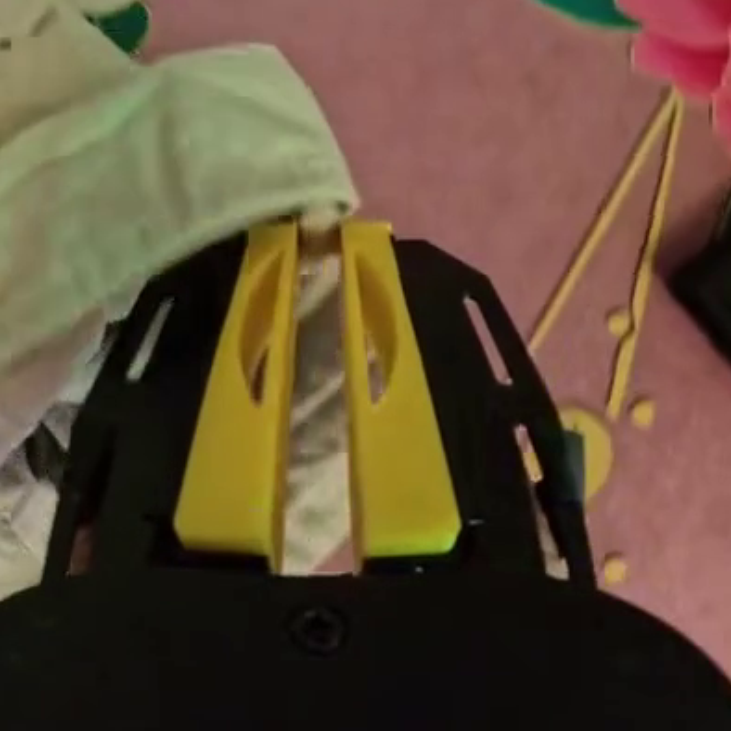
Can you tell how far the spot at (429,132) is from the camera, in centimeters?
around 35.7 centimeters

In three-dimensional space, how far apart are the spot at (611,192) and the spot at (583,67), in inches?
around 5.0 inches

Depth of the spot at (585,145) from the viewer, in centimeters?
around 35.9 centimeters

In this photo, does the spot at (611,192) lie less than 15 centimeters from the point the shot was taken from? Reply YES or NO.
NO

